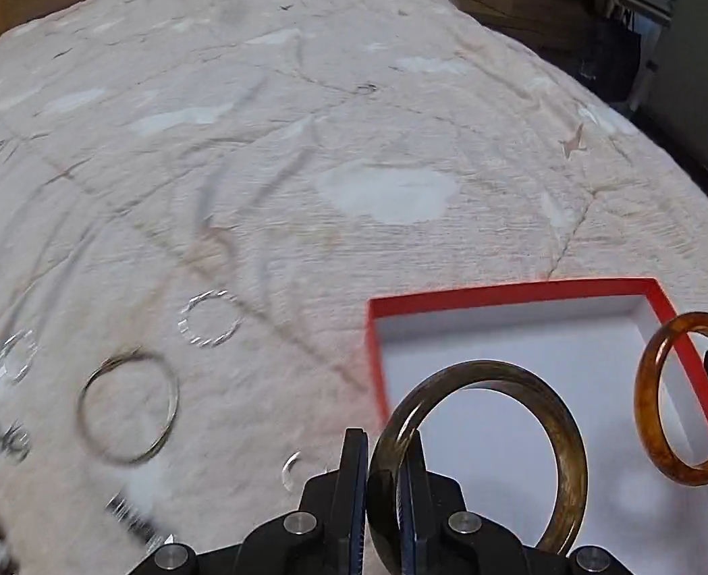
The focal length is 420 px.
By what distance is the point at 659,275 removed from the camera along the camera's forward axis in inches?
10.95

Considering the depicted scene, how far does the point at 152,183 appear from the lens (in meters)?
0.33

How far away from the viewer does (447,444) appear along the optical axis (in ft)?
0.67

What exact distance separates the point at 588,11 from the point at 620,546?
171.1 centimetres

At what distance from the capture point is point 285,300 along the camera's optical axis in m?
0.26

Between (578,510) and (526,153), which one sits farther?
(526,153)

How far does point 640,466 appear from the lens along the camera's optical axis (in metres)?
0.19

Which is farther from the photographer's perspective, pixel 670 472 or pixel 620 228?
pixel 620 228

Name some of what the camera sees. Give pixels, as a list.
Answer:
- olive-brown bangle (564, 455)
- metal bangle (127, 407)
- sparkly ring bracelet (210, 318)

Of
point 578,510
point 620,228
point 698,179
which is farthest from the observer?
point 698,179

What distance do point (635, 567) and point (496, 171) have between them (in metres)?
0.33

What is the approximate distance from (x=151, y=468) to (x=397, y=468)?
0.15m

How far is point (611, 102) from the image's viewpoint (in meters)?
1.31

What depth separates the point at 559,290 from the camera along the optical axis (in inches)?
9.16

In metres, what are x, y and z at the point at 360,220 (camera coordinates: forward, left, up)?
(0.303, -0.004, 0.049)

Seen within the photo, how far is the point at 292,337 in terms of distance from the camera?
0.787 ft

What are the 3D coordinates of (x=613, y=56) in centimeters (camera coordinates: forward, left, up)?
(115.7, -93.6, 90.5)

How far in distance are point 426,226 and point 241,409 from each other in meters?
0.18
